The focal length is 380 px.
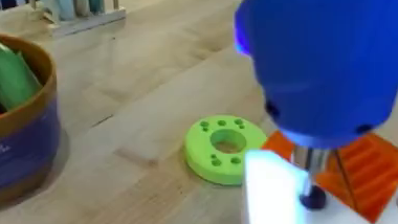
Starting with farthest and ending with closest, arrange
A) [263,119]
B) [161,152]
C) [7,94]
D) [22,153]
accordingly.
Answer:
[263,119]
[161,152]
[7,94]
[22,153]

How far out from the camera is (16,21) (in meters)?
0.597

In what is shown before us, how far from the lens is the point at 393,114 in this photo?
0.487m

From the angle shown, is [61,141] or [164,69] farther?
[164,69]

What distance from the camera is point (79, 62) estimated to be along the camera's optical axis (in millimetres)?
524

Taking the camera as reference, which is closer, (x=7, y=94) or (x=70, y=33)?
(x=7, y=94)

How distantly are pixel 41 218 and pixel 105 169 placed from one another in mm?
70

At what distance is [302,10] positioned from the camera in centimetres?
7.9

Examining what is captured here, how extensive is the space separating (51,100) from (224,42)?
34.1 cm

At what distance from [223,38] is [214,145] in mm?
265

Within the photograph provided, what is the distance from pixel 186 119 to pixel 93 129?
10.2 cm

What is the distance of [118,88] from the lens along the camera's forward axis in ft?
1.584

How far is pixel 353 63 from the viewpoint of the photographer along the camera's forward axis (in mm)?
81

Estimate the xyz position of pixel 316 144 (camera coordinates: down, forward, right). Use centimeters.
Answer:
(0.9, 10.0, 3.2)

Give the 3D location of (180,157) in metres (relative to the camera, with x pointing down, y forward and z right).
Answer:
(0.047, 0.396, -0.018)

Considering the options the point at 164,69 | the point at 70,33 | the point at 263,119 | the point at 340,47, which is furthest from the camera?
the point at 70,33

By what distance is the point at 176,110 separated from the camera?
17.99 inches

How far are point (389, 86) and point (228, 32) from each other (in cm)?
56.0

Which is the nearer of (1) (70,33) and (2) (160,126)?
(2) (160,126)

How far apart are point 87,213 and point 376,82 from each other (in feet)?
0.984

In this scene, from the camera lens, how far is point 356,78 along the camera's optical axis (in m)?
0.083

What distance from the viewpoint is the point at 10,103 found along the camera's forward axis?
1.093 ft

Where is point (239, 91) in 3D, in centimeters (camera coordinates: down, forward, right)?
(-2.7, 49.8, 5.3)
